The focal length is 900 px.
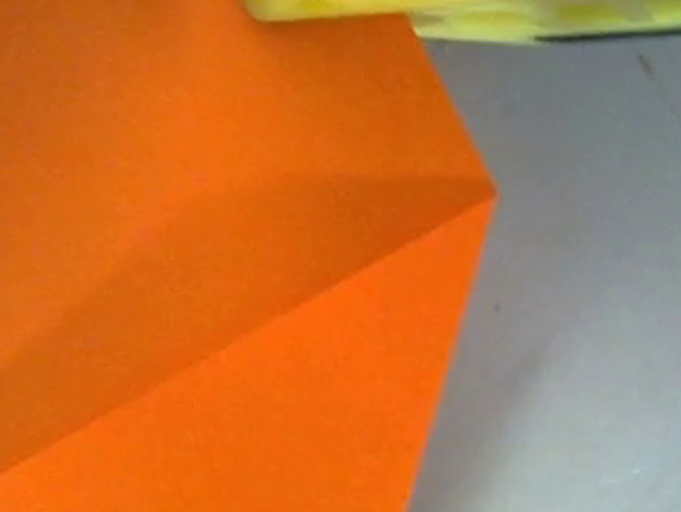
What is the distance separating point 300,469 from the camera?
0.109 m

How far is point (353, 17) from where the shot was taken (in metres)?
0.112

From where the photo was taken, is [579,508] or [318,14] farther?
[579,508]

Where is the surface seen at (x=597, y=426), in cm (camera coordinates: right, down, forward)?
(4.3, 2.9, 14.5)

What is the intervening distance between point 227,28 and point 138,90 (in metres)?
0.014

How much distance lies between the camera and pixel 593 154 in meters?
0.152

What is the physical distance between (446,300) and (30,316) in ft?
0.172

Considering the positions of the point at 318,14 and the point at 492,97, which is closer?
the point at 318,14

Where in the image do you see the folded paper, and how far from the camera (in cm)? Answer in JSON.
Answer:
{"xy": [99, 243], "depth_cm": 11.8}

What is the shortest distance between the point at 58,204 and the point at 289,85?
3.3 centimetres

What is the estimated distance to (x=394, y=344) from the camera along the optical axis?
0.107 meters

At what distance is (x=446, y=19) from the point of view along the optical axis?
0.106m

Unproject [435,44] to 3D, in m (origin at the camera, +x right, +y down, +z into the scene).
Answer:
(0.016, -0.035, 0.150)

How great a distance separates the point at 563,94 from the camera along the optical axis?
6.02 inches

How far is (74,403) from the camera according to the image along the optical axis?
118 millimetres

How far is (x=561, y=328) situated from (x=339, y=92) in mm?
59

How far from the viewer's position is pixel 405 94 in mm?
111
